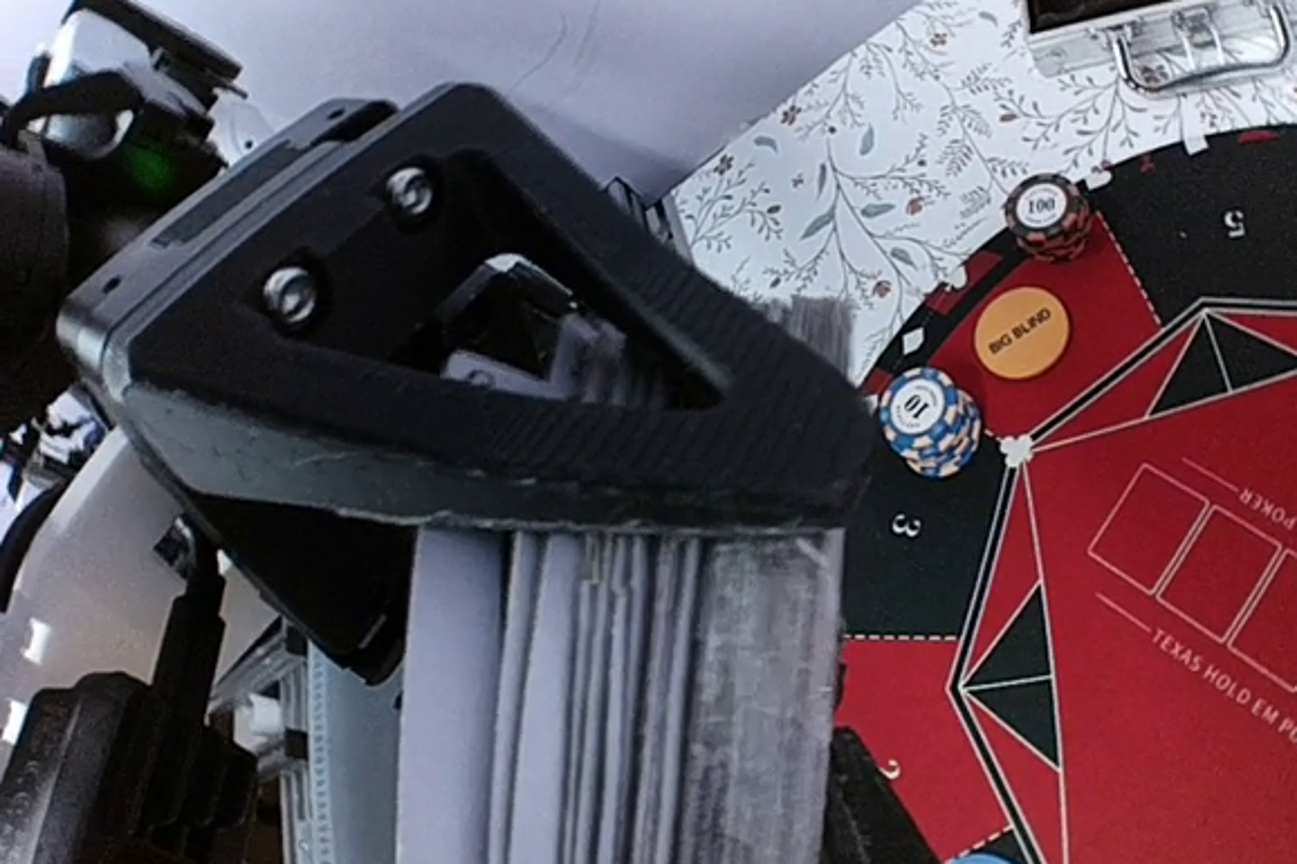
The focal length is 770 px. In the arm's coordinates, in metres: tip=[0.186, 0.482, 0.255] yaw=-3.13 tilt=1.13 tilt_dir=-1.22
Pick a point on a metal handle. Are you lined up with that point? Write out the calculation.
Metal handle: pixel (1199, 23)
Spot straight below the gripper: (1087, 756)
Gap right in the image ≈ 0.173 m
Gap up in the image ≈ 0.330 m
Image right, in the arm's axes = (cos(yaw), sin(yaw)) = (cos(-3.13), sin(-3.13)) = (-1.000, -0.012)
Image up, in the arm's axes = (-sin(yaw), cos(yaw)) = (0.012, -1.000)
Move = gap right * image right + gap up * image up = 0.173 * (-1.000, -0.012) + 0.330 * (0.012, -1.000) = (-0.169, -0.332) m
New position = tip + move = (0.186, 0.482) + (-0.169, -0.332) = (0.017, 0.150) m
Length of the move = sqrt((-0.169)^2 + (-0.332)^2) = 0.373 m
Lined up (within 0.02 m)? 0.373 >= 0.02, so no
